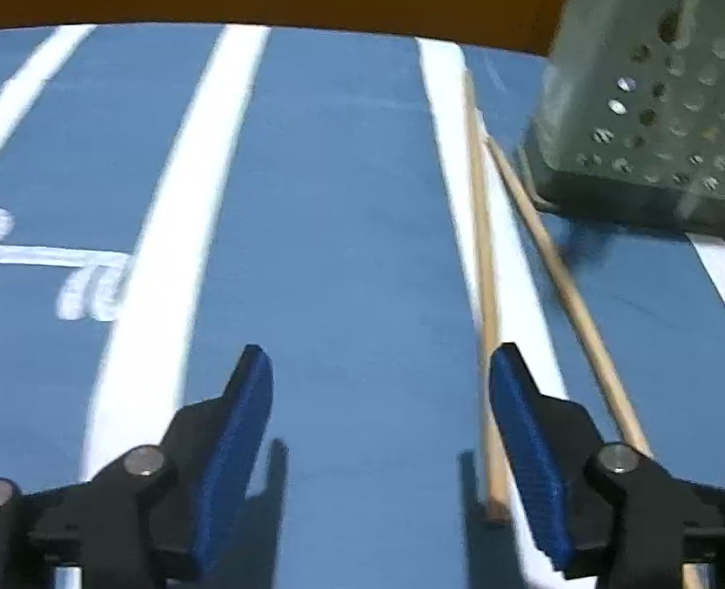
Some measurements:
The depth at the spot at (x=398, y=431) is 7 inches.
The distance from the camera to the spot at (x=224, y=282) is 8 inches.
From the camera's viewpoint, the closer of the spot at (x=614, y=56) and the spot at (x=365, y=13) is the spot at (x=614, y=56).
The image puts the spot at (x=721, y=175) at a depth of 9 inches.
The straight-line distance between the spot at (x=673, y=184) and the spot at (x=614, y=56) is 3 inches.
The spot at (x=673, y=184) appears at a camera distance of 9 inches.
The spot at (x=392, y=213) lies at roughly 9 inches from the camera.
